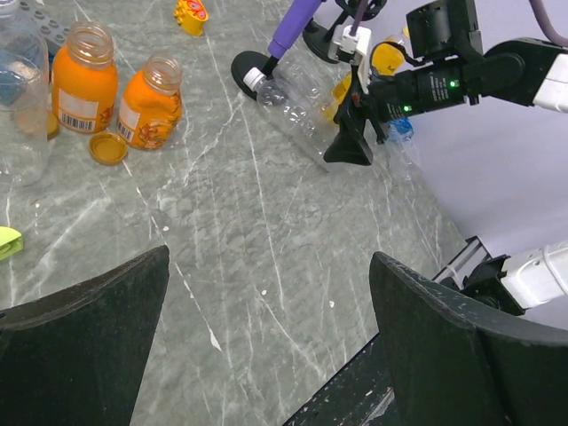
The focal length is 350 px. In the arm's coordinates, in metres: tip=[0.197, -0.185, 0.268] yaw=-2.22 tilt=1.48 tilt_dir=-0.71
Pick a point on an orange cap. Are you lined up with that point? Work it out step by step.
Orange cap: pixel (108, 148)
Spot straight below the gripper: (139, 356)
Gap right in the picture: about -0.088 m
Gap up in the picture: about 0.221 m
Picture right, in the arm's axes = (cos(yaw), sin(yaw)) = (cos(-2.22), sin(-2.22)) = (-0.605, -0.797)
Picture up, in the arm's axes = (-sin(yaw), cos(yaw)) = (0.797, -0.605)
Move = gap right * picture right + gap up * picture up = -0.088 * (-0.605, -0.797) + 0.221 * (0.797, -0.605) = (0.229, -0.064) m
Target = tip + move = (0.197, -0.185) + (0.229, -0.064) = (0.426, -0.249) m
Distance to move = sqrt(0.229^2 + (-0.064)^2) = 0.238 m
Lined up (within 0.02 m)? 0.238 >= 0.02, so no
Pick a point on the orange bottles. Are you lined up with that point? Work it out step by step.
Orange bottles: pixel (84, 80)
Spot straight below the gripper: (139, 356)
Gap right in the picture: about -0.126 m
Gap up in the picture: about 0.233 m
Picture right, in the arm's axes = (cos(yaw), sin(yaw)) = (cos(-2.22), sin(-2.22)) = (-0.605, -0.797)
Picture up, in the arm's axes = (-sin(yaw), cos(yaw)) = (0.797, -0.605)
Move = gap right * picture right + gap up * picture up = -0.126 * (-0.605, -0.797) + 0.233 * (0.797, -0.605) = (0.262, -0.041) m
Target = tip + move = (0.197, -0.185) + (0.262, -0.041) = (0.459, -0.226) m
Distance to move = sqrt(0.262^2 + (-0.041)^2) = 0.265 m
Lined up (within 0.02 m)? 0.265 >= 0.02, so no
